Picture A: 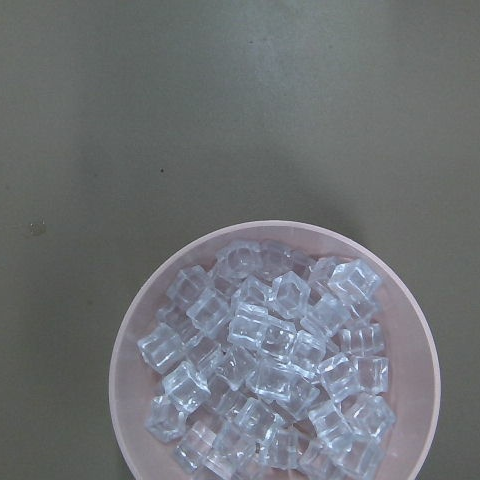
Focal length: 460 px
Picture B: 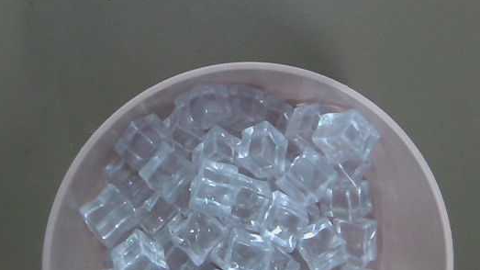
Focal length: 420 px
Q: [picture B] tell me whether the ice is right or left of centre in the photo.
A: left
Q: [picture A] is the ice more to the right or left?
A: left
